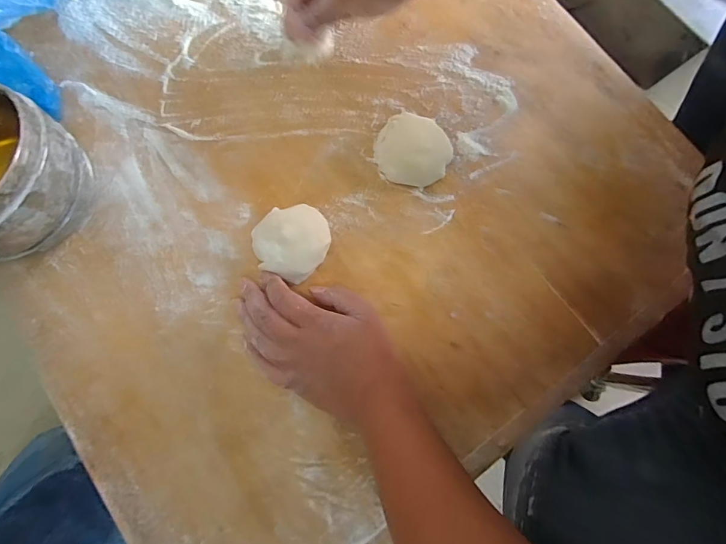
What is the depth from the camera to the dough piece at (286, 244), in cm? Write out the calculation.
Edges: (295, 205), (295, 285)
Actual size across the line of sight ≈ 7.9 cm
Apparent size = 285 − 205 = 80 px
Focal length ≈ 420 px
Distance from the camera = focal length × actual size ÷ apparent size = 420 × 7.9 ÷ 80 = 41.5 cm
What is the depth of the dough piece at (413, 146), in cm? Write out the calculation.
Edges: (373, 151), (453, 151)
Actual size across the line of sight ≈ 8.4 cm
Apparent size = 453 − 373 = 80 px
Distance from the camera = focal length × actual size ÷ apparent size = 420 × 8.4 ÷ 80 = 44.1 cm
